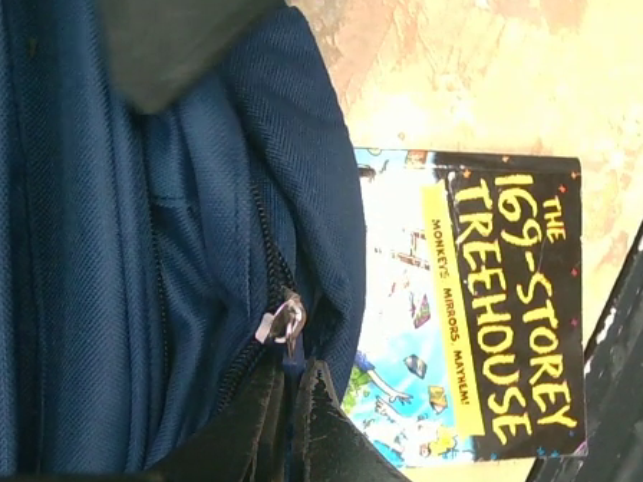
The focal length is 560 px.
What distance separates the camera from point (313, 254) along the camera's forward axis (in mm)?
144

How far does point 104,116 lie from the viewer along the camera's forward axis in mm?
130

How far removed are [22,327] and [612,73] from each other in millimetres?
269

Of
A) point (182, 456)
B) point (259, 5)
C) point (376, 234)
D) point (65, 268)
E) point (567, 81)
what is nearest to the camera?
point (182, 456)

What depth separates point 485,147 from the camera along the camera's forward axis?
25.3 centimetres

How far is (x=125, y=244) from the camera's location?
0.129 m

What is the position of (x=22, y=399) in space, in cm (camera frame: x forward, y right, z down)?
(12.0, -6.6, 3.5)

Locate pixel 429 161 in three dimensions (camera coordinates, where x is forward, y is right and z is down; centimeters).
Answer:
(22.7, 4.4, -3.2)

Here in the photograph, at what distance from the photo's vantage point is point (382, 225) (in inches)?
8.77

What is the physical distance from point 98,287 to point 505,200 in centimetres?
16.9

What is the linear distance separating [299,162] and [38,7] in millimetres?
69

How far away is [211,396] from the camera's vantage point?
5.47 inches

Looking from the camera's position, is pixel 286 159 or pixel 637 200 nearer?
pixel 286 159

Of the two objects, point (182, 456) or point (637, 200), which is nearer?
point (182, 456)

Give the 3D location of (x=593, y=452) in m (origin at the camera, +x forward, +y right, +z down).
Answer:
(0.266, 0.134, 0.104)

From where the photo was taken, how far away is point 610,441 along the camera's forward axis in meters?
0.268

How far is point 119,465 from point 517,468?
0.654 feet

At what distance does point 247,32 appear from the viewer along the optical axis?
0.109 meters

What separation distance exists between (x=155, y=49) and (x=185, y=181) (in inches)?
1.32

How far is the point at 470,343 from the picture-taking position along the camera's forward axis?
22.9 centimetres

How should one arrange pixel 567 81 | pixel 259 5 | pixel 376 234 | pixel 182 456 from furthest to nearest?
1. pixel 567 81
2. pixel 376 234
3. pixel 259 5
4. pixel 182 456

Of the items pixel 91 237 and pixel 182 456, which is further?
pixel 91 237
